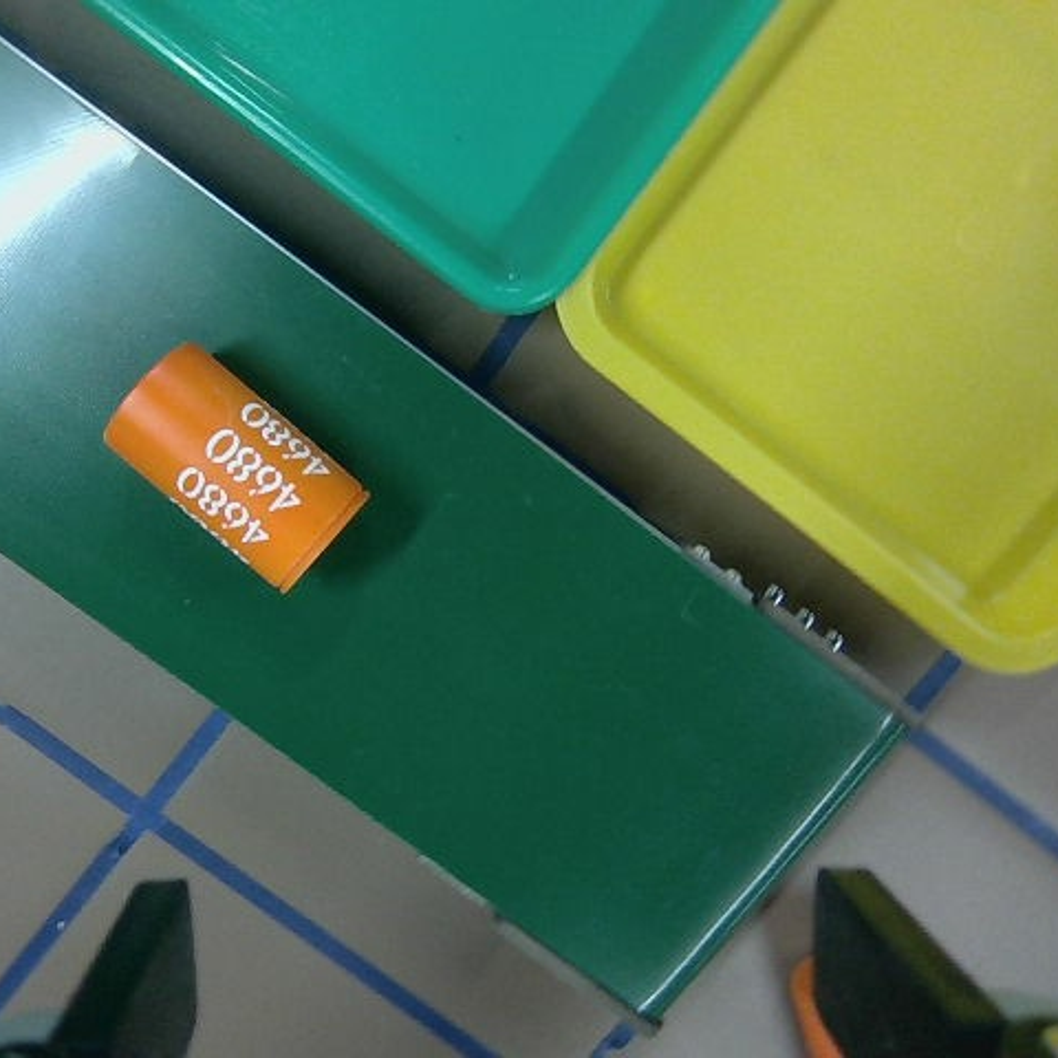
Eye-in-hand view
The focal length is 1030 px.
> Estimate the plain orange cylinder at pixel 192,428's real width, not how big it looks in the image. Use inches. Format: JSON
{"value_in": 1.8}
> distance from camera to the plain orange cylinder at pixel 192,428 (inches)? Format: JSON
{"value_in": 13.3}
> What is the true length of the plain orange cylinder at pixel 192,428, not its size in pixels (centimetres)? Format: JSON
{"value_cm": 8.3}
